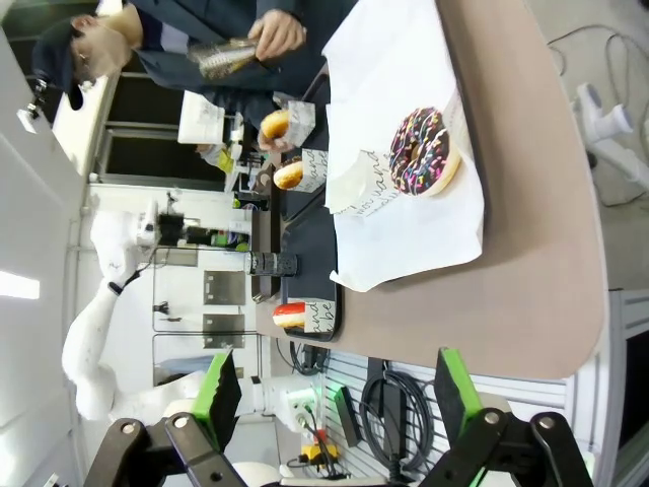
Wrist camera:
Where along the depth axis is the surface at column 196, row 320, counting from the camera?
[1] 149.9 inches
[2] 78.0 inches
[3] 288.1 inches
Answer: 1
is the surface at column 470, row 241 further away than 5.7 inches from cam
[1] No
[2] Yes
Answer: 2
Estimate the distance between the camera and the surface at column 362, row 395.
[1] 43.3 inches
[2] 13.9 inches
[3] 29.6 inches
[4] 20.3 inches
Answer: 3
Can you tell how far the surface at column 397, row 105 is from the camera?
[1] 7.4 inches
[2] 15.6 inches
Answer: 2
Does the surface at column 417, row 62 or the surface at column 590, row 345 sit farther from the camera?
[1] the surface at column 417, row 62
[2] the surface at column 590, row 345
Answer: 1
